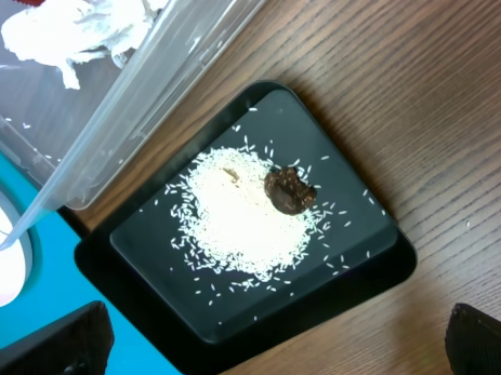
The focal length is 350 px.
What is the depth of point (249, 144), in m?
0.295
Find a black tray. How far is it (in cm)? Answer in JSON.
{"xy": [207, 336], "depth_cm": 38.6}
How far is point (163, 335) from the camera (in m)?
0.364
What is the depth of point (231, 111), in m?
0.288
